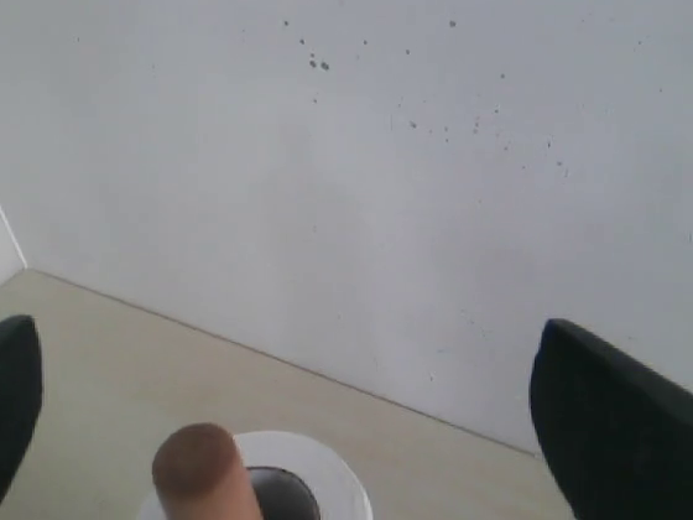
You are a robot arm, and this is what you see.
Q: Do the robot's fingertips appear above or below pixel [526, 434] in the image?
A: above
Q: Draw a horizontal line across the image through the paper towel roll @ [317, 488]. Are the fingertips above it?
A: yes
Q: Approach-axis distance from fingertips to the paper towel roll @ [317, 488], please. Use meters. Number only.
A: 0.065
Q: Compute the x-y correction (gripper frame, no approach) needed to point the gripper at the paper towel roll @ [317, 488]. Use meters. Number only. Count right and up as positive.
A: (0.009, -0.099)
